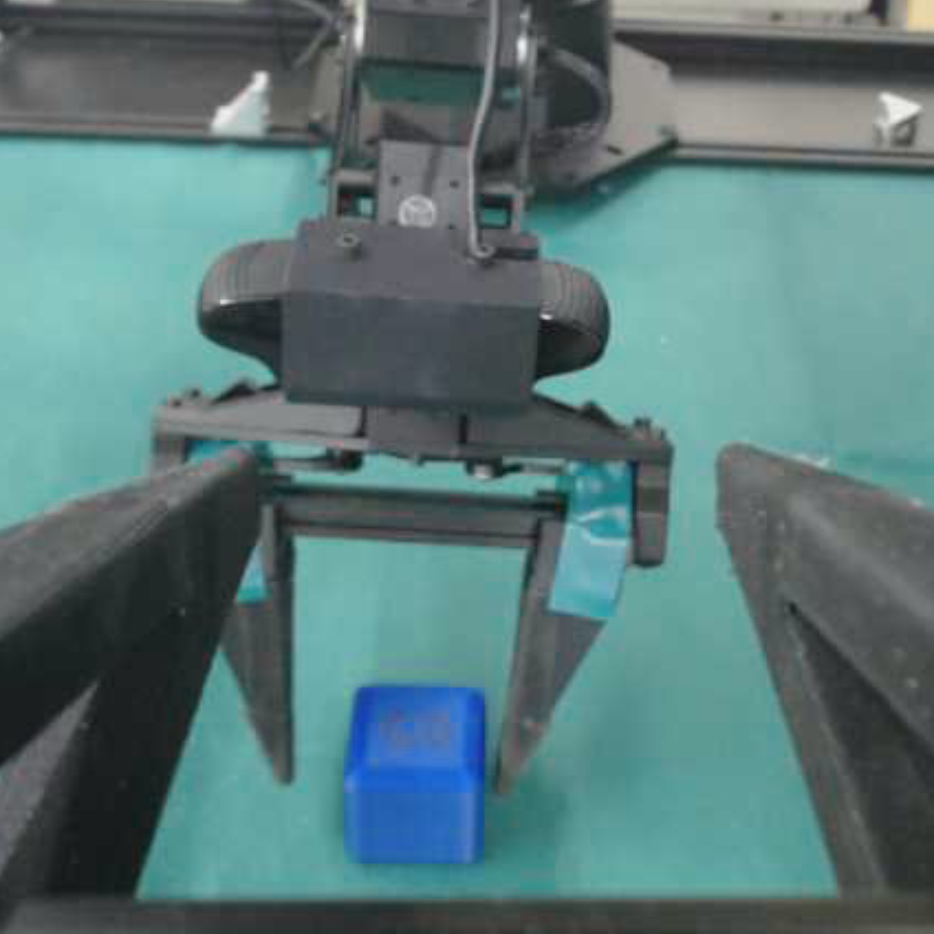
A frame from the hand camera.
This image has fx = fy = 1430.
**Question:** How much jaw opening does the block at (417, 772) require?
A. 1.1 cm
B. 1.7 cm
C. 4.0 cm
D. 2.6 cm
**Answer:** C. 4.0 cm

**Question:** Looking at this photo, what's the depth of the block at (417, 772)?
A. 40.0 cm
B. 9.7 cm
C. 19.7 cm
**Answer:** A. 40.0 cm

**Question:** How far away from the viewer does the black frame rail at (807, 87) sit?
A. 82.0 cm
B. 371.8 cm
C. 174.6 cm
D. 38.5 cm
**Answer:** A. 82.0 cm

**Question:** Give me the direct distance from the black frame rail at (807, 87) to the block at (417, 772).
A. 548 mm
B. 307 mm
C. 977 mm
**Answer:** A. 548 mm

